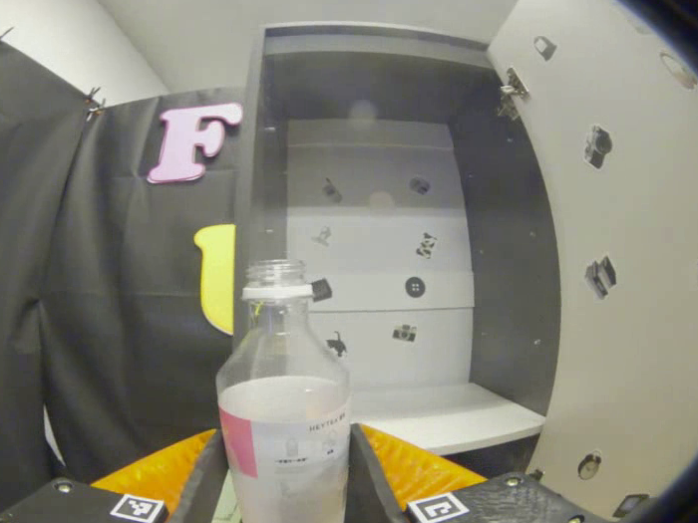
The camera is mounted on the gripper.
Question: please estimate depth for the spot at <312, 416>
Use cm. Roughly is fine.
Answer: around 10 cm

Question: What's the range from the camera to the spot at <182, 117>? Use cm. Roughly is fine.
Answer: around 89 cm

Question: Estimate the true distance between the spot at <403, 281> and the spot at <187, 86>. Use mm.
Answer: around 2869 mm

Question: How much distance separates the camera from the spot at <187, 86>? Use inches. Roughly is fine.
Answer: around 87 in

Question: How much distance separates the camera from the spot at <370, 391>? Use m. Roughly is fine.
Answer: around 0.54 m

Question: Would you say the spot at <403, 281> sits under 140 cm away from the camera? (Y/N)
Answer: Y

